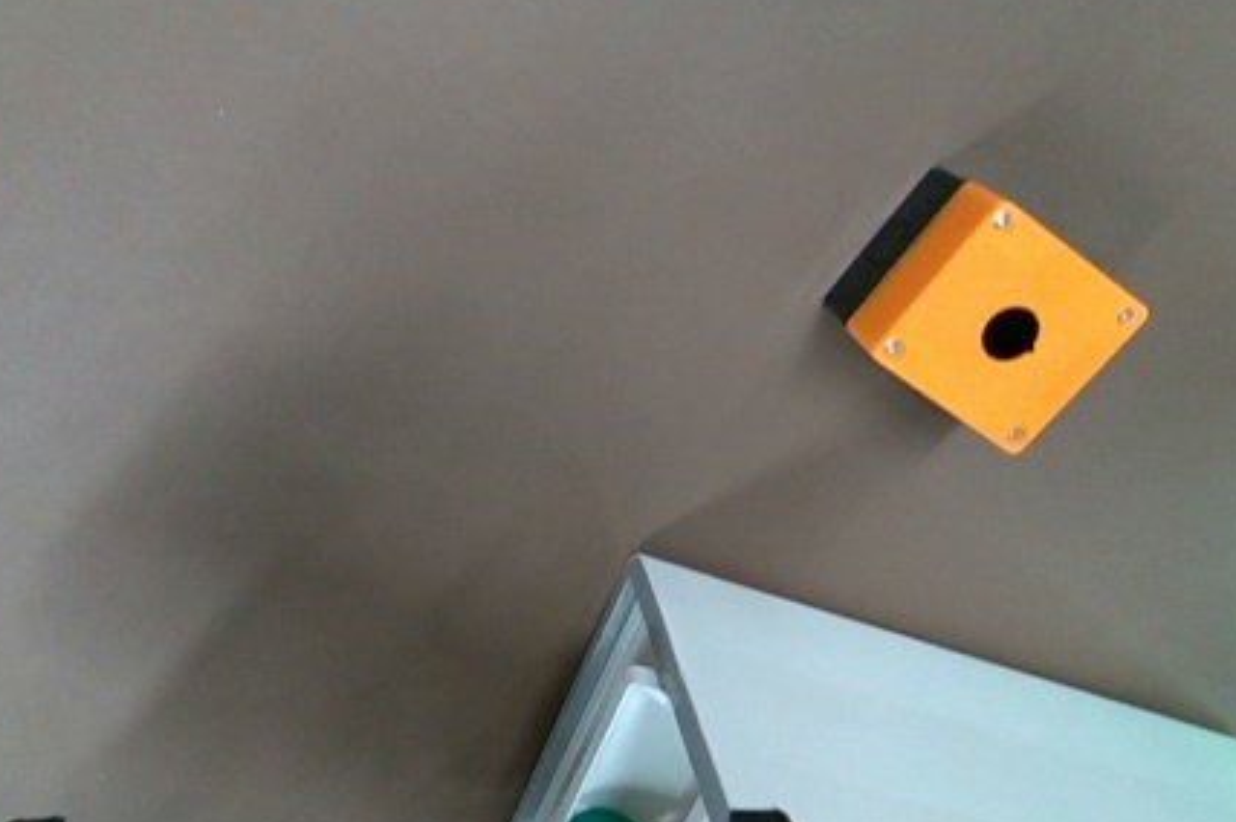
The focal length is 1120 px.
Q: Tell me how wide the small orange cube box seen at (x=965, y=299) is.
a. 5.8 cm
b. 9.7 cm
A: b
